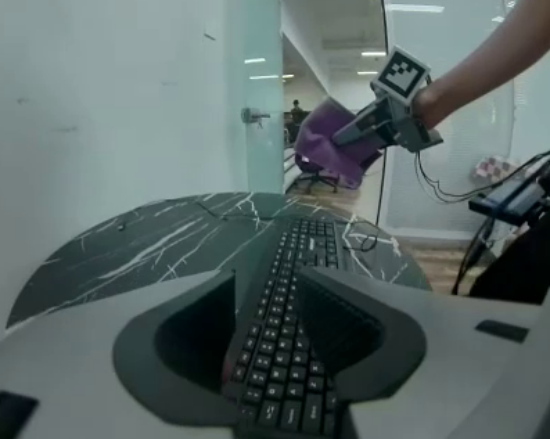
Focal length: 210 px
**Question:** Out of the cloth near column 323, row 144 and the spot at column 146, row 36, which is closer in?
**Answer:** The cloth near column 323, row 144

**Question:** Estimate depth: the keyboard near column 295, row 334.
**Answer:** About 25.3 cm

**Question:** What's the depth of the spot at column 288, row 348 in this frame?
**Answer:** About 23.4 cm

